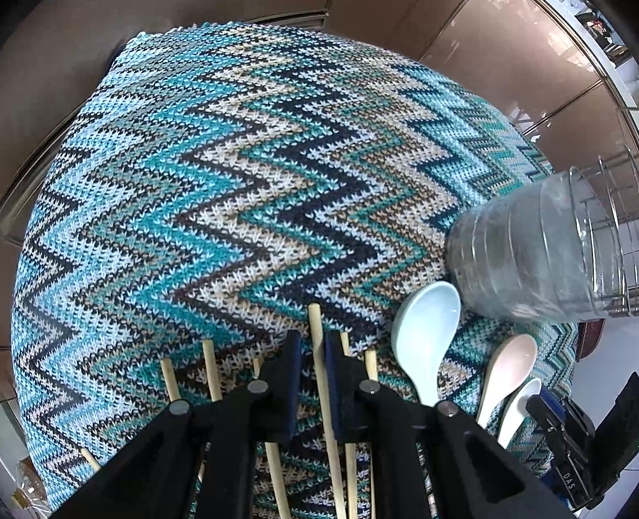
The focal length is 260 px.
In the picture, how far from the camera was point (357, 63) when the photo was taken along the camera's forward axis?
0.174m

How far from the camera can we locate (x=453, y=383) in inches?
5.48

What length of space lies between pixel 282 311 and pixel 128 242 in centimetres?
9.2

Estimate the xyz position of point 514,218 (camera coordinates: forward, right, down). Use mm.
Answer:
(103, 100, -22)

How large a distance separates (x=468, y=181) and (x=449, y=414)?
18.2 cm

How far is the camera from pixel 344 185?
146mm

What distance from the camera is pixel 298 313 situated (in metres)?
0.125

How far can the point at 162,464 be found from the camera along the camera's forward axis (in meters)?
0.038

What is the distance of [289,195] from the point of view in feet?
0.445

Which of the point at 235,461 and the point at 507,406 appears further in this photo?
the point at 507,406

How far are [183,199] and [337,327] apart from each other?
0.349ft

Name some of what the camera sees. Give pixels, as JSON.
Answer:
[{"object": "single chopstick", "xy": [323, 373]}]

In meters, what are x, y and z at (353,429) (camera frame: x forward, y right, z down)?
(0.062, 0.010, 0.049)

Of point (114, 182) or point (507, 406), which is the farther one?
point (507, 406)

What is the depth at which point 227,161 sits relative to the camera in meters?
0.131

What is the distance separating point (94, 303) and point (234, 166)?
0.362ft

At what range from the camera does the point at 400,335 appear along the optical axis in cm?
11.3
